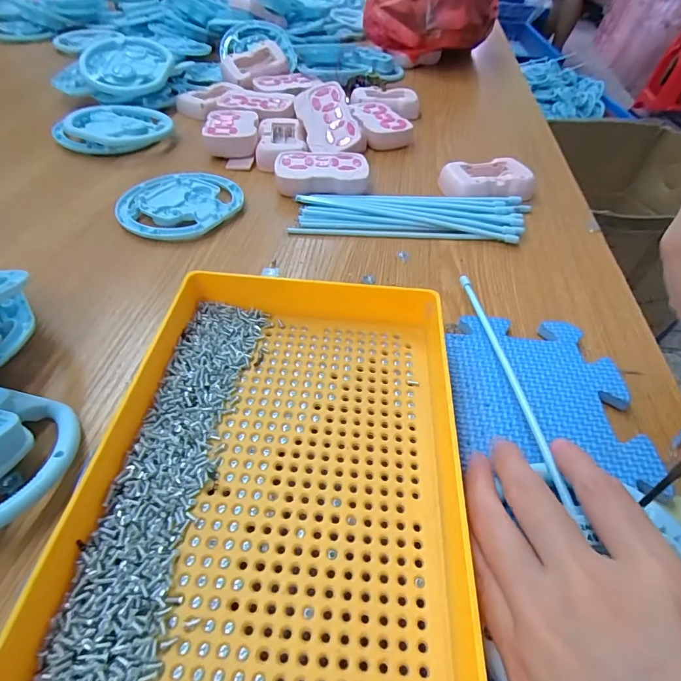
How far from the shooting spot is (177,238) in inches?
13.47

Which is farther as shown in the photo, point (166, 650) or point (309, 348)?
point (309, 348)

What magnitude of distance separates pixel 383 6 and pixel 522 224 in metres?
0.513

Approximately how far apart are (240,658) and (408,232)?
0.314m

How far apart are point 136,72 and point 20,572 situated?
0.531 m

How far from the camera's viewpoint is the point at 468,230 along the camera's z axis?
1.201 ft

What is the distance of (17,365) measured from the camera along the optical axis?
0.827 feet

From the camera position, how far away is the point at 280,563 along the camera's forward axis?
0.556 feet

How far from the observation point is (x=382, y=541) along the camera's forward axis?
17.7 centimetres

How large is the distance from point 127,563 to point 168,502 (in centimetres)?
2.6

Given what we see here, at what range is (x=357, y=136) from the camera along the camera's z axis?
0.433 m

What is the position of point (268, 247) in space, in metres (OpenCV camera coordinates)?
(-0.059, -0.076, 0.347)

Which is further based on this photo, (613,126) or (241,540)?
(613,126)

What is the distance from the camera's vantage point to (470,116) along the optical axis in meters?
0.598

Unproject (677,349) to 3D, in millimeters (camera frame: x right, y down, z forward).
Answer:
(1052, 28, 1323)

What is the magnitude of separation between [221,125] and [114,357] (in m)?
0.306

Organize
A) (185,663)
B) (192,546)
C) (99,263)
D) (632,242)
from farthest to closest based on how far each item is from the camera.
(632,242)
(99,263)
(192,546)
(185,663)

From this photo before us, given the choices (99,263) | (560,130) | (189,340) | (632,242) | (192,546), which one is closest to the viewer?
(192,546)

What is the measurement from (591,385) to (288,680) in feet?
0.714

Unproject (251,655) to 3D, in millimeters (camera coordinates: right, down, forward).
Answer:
(-31, 111, 149)

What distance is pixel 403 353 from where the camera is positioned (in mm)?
249

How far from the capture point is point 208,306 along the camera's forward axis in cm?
25.7

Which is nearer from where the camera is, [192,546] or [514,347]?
[192,546]
